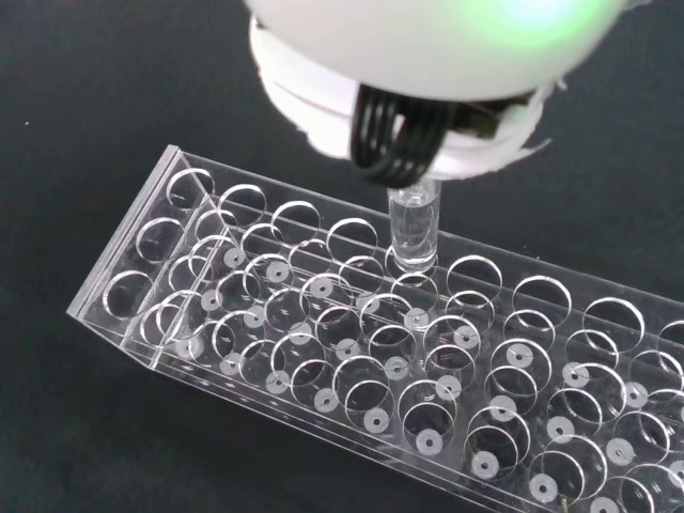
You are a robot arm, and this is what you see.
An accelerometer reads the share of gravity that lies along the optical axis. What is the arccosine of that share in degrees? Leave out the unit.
26
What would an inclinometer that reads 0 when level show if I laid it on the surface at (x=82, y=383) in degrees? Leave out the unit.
0
